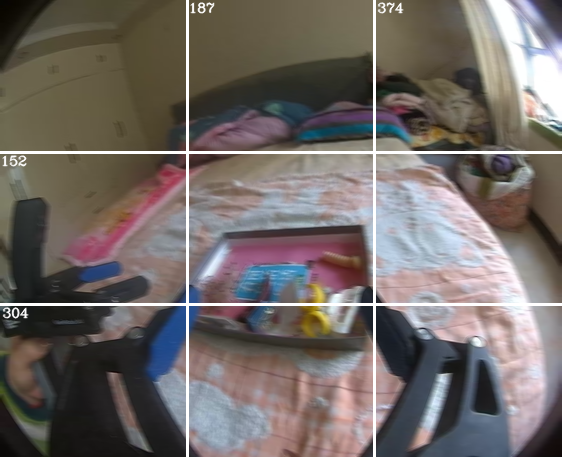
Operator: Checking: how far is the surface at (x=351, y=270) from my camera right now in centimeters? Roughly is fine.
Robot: 34 cm
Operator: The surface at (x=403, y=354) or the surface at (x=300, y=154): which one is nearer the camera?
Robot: the surface at (x=403, y=354)
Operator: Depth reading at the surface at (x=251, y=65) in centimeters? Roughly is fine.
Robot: 171 cm
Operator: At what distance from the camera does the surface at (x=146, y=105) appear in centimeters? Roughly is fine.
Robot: 206 cm
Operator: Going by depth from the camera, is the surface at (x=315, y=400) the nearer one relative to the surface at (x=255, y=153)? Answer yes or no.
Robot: yes
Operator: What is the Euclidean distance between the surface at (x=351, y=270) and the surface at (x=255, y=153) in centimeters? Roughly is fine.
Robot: 108 cm
